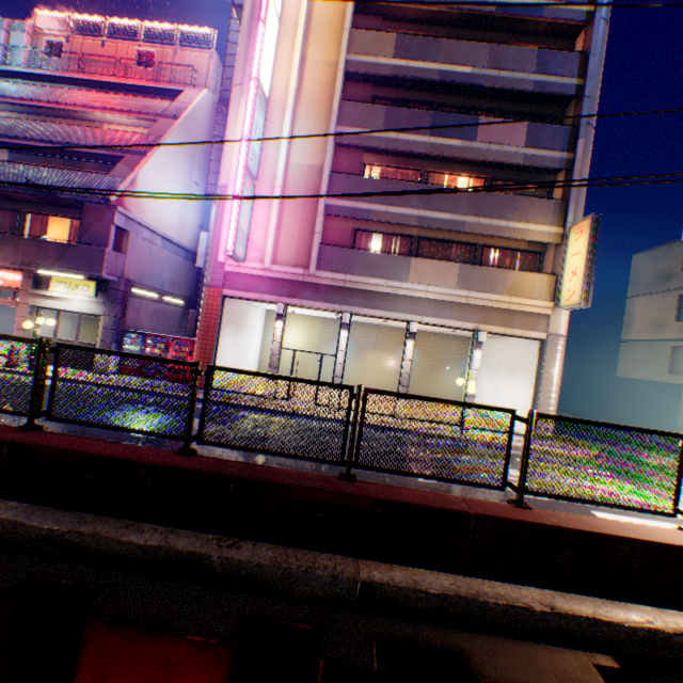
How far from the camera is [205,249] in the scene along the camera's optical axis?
20.1 metres

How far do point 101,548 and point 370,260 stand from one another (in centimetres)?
1277

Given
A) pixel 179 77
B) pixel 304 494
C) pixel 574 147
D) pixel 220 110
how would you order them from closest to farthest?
1. pixel 304 494
2. pixel 574 147
3. pixel 220 110
4. pixel 179 77

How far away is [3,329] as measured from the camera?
22.0 meters

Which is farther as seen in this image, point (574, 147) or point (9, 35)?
point (9, 35)

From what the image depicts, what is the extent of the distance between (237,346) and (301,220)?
288 inches

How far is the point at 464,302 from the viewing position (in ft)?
47.6

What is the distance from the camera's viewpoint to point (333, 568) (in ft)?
13.0

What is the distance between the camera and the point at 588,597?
13.5 ft

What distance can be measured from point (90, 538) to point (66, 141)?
67.5 ft

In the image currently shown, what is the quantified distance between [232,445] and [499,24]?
826 inches

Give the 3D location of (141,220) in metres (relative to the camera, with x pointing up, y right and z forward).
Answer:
(5.66, -9.36, 15.97)

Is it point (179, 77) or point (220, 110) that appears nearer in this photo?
point (220, 110)

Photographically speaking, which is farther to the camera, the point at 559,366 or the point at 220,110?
the point at 220,110

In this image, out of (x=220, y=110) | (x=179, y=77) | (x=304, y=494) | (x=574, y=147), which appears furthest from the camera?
(x=179, y=77)

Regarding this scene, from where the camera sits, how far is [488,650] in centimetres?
358

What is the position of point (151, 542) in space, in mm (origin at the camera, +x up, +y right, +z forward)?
(-2345, -2220, 3980)

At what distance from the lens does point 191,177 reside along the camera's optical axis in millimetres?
19922

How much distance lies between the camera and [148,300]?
57.4 ft

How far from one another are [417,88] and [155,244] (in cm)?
1478

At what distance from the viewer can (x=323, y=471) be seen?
26.6 ft

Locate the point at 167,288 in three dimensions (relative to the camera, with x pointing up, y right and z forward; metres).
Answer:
(2.94, -9.72, 19.02)

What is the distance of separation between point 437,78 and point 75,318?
20989 mm
